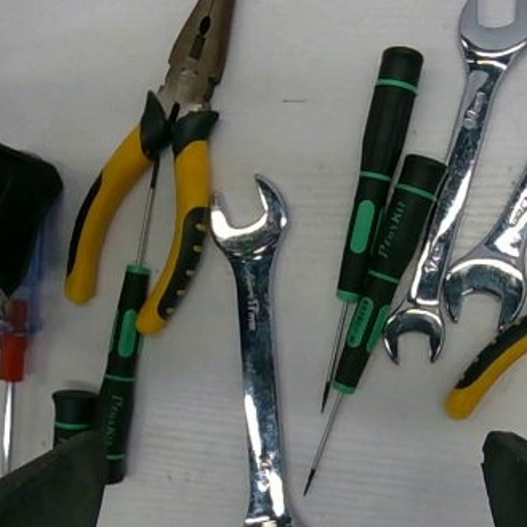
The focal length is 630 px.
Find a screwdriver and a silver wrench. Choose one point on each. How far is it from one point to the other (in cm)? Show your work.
Screwdriver: at (404, 226), depth ≈ 24.1 cm
Silver wrench: at (489, 47), depth ≈ 24.0 cm
Gap across the image ≈ 7.7 cm
Depth gap = 24.1 − 24.0 = 0.1 cm
Total distance = √(gap across the image² + depth gap²) = √(7.7² + 0.1²) = 7.7 cm
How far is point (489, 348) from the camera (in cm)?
24.0
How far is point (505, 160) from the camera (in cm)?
24.4
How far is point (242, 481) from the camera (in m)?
0.278
